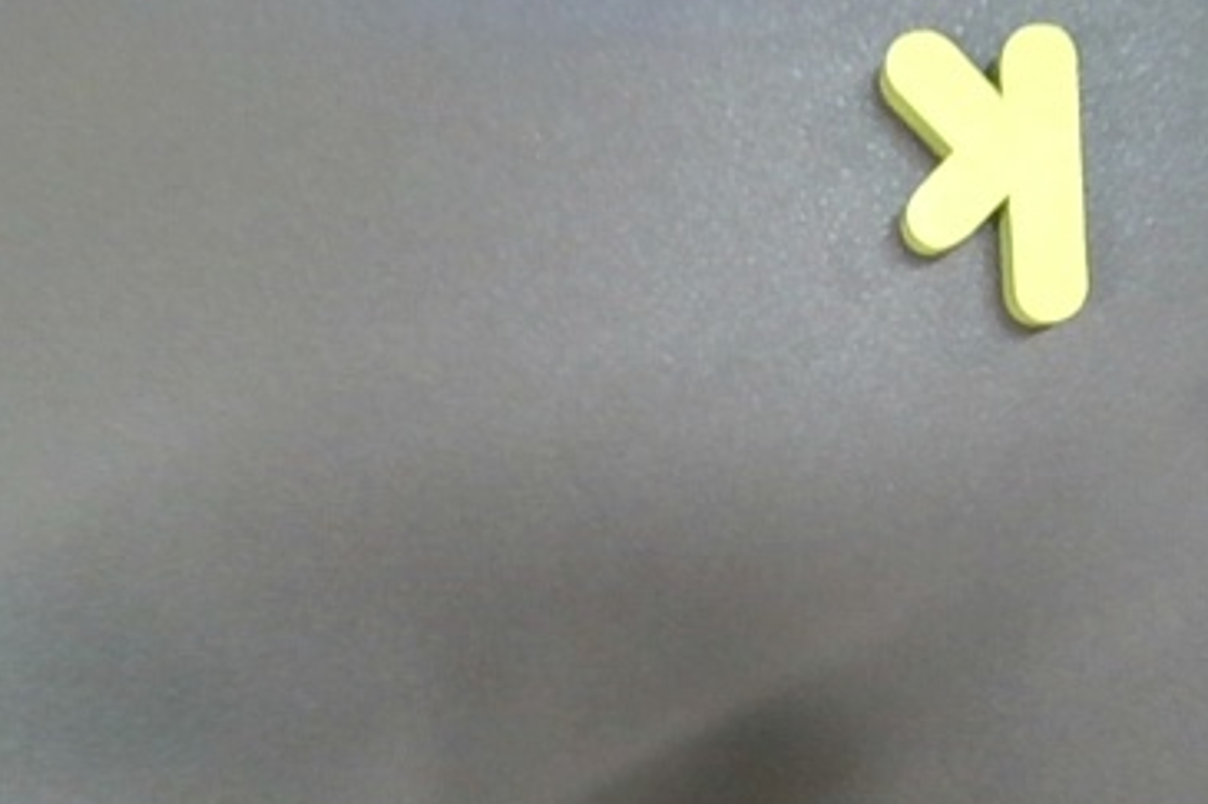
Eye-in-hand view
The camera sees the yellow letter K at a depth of fifteen centimetres.
